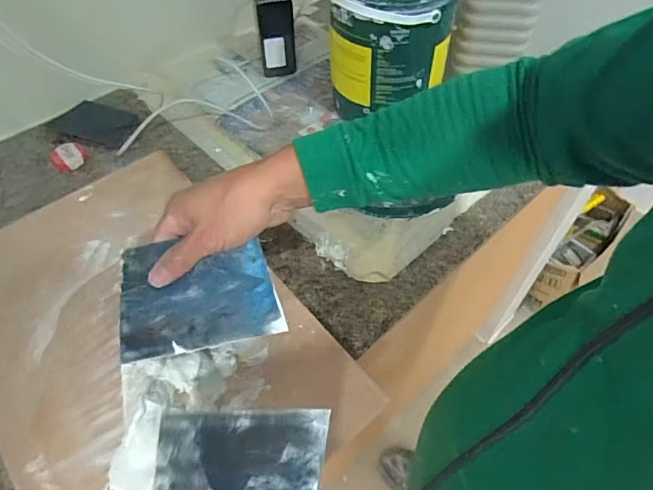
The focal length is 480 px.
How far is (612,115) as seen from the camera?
0.294 metres

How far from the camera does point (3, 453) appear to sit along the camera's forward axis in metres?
0.460

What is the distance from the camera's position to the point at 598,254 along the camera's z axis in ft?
4.535

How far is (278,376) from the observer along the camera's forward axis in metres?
0.496

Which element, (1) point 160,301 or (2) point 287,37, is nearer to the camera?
(1) point 160,301

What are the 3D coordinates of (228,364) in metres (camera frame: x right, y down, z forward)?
(-0.100, 0.121, 0.498)

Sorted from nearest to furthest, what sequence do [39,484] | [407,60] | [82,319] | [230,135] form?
[39,484] < [82,319] < [407,60] < [230,135]

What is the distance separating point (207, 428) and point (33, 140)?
0.544 meters

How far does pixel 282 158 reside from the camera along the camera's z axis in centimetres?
39.4

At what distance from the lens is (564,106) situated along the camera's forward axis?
0.328 meters

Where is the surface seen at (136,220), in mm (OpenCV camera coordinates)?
(-237, -31, 603)

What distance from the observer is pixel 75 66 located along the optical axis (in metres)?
0.686

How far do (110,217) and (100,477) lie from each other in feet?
0.985

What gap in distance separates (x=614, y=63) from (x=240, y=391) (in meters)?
0.419

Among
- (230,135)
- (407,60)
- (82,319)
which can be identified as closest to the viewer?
(82,319)

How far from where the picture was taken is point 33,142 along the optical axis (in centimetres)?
69.6

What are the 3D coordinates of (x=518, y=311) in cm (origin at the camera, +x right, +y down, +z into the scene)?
(60.5, 20.7, 149.5)

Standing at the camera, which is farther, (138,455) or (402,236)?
(402,236)

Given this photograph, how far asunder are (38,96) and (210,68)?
9.85 inches

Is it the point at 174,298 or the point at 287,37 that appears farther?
the point at 287,37

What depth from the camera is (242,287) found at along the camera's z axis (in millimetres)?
429

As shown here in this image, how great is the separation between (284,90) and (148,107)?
0.710 feet

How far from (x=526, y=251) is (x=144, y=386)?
114.3 cm
